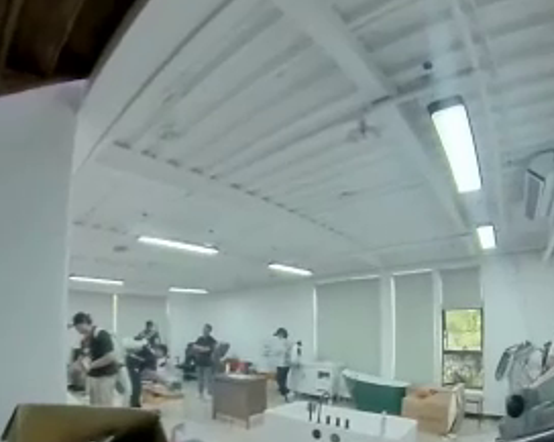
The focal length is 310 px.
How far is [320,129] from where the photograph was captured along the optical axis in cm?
233.3

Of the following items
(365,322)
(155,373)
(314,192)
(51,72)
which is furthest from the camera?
(365,322)

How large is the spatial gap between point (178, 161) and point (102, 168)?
25.25 inches

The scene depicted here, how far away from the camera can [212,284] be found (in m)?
5.017

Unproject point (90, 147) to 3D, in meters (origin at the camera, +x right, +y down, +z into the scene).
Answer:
(-1.171, -0.550, 1.836)

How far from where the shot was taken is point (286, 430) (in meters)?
2.691

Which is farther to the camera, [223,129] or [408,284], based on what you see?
[408,284]

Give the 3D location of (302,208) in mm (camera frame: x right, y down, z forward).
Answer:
(291, -142, 3709)

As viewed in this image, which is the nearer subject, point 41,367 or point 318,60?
point 41,367

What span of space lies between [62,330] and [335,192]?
9.243 feet

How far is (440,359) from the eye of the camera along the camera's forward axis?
450.5cm

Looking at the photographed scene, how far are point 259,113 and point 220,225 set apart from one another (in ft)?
6.403

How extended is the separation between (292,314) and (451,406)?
2780mm

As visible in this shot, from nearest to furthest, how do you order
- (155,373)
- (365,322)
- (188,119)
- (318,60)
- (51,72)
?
(51,72) → (318,60) → (188,119) → (155,373) → (365,322)

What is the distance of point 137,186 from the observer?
9.079 ft

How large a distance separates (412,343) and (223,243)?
3411mm

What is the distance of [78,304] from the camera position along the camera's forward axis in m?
3.865

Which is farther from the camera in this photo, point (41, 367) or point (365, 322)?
point (365, 322)

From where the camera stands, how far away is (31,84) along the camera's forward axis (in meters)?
1.193

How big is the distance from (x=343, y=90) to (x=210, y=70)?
0.796m

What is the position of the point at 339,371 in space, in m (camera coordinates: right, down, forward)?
(1.122, 2.372, 4.743)

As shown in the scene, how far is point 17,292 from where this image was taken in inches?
37.90

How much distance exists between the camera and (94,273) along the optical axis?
395.1 cm
